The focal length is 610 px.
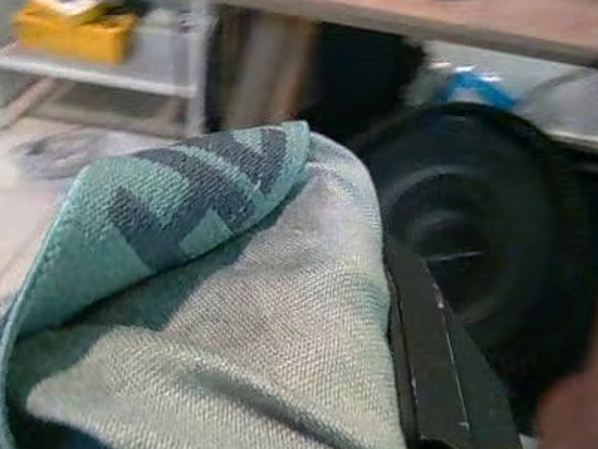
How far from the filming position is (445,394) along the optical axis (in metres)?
0.07

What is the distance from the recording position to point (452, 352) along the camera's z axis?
7.8cm

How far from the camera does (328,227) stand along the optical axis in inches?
3.37

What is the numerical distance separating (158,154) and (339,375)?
0.04 meters

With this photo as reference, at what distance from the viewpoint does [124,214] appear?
0.07m

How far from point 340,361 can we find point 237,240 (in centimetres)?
2.4

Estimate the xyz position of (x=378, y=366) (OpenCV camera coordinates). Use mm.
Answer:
(9, 16, 70)

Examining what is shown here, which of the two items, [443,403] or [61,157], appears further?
[61,157]

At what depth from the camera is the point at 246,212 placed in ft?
0.27

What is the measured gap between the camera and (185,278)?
7.8 cm

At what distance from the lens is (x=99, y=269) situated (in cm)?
6.7

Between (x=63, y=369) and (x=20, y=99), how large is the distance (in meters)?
1.66

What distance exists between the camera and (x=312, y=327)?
7.1 centimetres

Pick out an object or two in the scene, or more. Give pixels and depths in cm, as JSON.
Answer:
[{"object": "cloth", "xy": [194, 337], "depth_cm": 7.1}]

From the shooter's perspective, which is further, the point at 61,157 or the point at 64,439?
the point at 61,157

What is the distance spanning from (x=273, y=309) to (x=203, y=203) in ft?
0.05

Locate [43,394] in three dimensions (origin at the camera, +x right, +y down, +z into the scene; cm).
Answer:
(-2.6, 1.8, 6.4)
